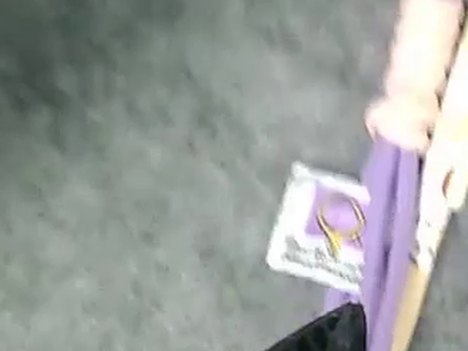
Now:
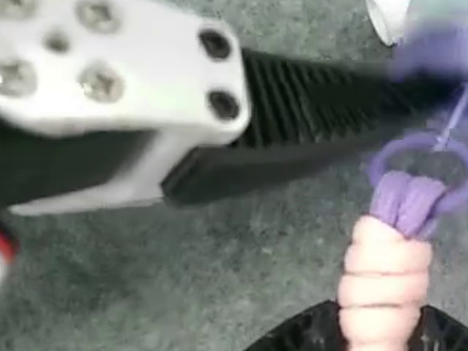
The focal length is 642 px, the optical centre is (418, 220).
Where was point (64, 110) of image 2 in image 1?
out of view
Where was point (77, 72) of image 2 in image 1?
out of view
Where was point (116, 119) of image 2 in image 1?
out of view
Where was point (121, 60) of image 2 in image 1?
out of view
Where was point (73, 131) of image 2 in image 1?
out of view
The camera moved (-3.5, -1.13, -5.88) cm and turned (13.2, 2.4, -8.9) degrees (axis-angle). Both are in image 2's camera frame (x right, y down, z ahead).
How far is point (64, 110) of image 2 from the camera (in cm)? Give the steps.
Same point in image 1: out of view, so can't triangulate
Depth by eye ≈ 8.2 cm
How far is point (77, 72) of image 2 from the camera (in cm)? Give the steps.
Same point in image 1: out of view, so can't triangulate
Depth by eye ≈ 8.4 cm
